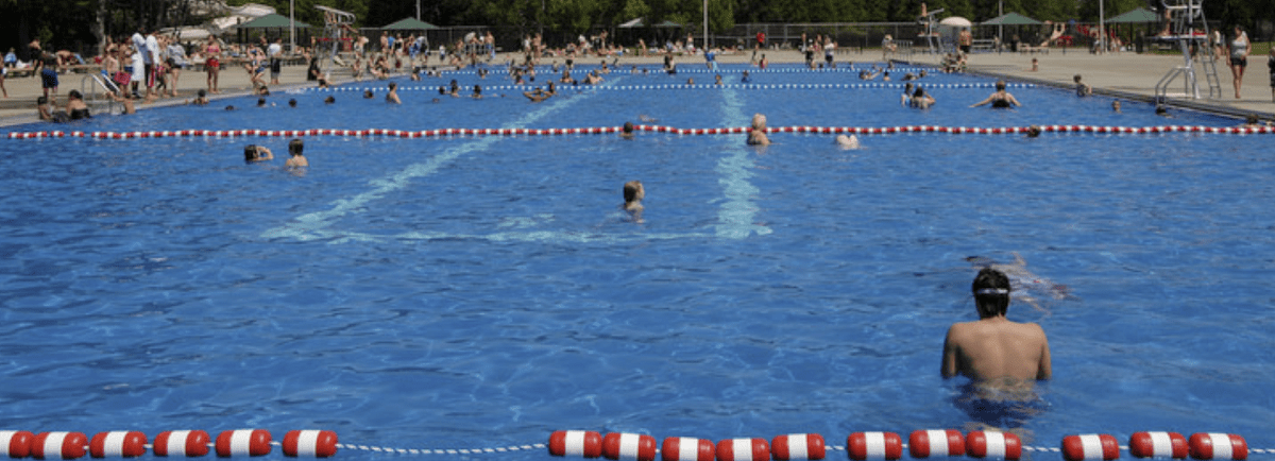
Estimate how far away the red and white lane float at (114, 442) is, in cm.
659.8
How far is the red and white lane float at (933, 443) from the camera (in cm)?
645.7
